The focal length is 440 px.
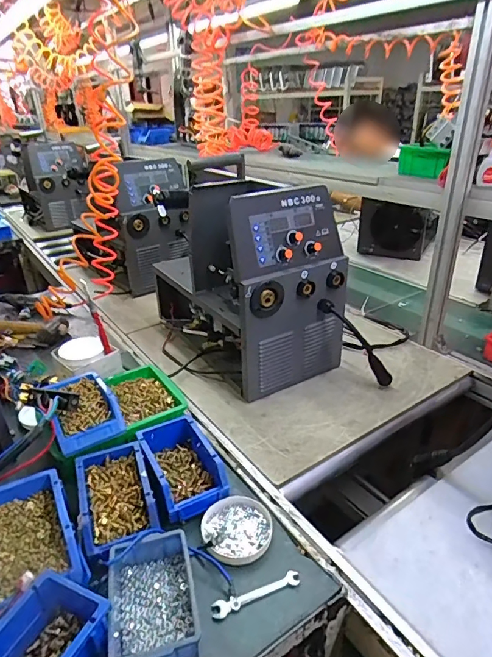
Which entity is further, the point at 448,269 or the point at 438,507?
the point at 448,269

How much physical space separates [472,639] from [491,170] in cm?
90.3

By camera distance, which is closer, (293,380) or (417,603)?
(417,603)

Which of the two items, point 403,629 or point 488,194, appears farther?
point 488,194

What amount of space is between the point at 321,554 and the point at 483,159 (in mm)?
891

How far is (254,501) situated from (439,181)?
0.831m

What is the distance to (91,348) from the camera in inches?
35.51

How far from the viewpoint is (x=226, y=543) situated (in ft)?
2.058

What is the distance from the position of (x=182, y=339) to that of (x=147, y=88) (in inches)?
49.39

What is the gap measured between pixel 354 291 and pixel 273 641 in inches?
43.18

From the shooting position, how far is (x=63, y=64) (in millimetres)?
2008

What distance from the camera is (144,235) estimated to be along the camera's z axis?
1387 mm

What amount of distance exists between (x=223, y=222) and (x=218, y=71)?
0.721 metres

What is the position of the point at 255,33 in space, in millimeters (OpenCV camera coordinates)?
(25, -779, 1153)

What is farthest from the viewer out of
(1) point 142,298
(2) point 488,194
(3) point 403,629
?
(1) point 142,298

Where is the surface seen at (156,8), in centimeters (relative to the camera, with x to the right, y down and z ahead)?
(-41.8, -148.7, 202.8)

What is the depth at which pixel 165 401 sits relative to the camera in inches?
33.17

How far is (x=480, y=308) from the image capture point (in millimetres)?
1340

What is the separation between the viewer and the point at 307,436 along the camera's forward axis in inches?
33.96

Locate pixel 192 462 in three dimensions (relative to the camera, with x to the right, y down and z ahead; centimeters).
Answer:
(-9.1, 22.8, 74.3)

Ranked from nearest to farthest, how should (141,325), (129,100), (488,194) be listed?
(488,194) → (141,325) → (129,100)

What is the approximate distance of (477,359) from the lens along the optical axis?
109.2cm

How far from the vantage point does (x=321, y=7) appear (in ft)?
4.616
